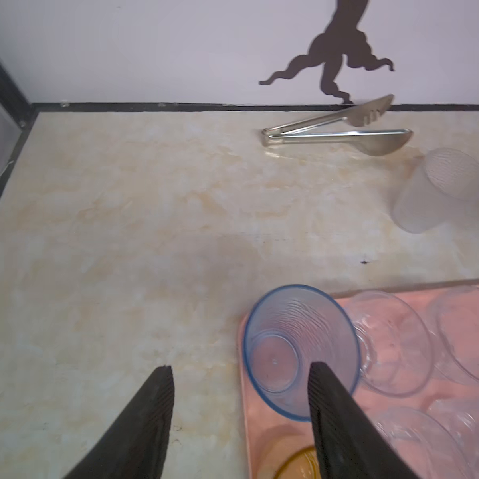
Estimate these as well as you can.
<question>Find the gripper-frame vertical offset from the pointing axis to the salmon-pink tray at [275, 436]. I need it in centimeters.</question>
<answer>Down 21.6 centimeters</answer>
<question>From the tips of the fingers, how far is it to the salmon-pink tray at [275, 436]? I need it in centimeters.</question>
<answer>Roughly 23.9 centimeters</answer>
